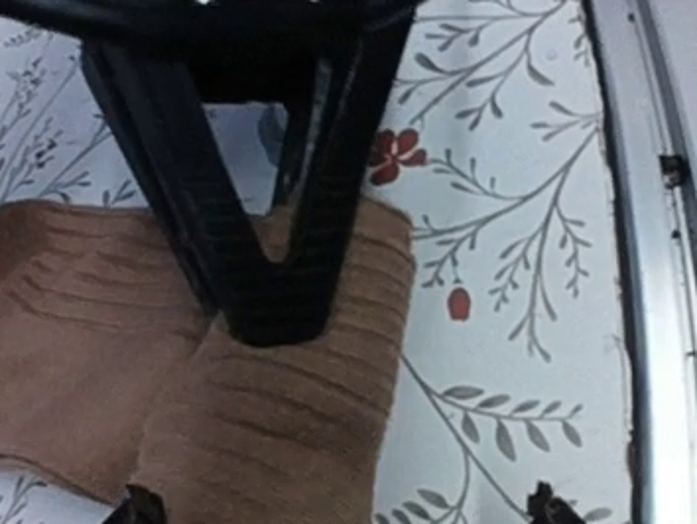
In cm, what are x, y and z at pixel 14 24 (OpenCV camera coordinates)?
(-16.2, -11.1, 28.2)

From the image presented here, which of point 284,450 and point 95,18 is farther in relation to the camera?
point 284,450

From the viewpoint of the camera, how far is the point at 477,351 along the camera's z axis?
145mm

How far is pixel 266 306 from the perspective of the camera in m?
0.122

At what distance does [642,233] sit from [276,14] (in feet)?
0.318

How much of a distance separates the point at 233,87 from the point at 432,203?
0.057 metres

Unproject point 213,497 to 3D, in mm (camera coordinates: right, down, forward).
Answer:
(-22, 39, 105)

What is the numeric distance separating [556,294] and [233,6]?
9.2 centimetres

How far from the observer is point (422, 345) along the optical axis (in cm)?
14.9

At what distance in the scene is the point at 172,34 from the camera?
103mm

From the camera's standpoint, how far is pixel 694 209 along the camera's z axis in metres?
0.147

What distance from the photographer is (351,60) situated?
0.419 feet

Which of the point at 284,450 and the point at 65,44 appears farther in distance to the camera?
the point at 65,44

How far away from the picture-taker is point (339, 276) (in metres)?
0.128

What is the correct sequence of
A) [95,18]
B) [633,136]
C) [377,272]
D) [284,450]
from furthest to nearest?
[633,136] → [377,272] → [284,450] → [95,18]

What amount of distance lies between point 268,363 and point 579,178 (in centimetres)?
9.1

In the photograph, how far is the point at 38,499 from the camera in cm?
15.3

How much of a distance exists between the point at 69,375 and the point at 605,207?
0.446 feet

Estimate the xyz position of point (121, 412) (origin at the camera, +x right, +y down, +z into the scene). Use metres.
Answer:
(-0.049, 0.034, 0.139)

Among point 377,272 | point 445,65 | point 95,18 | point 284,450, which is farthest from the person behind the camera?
point 445,65

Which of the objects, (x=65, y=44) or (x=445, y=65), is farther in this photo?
(x=65, y=44)

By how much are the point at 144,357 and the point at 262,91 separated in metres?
0.067

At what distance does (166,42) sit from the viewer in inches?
4.09
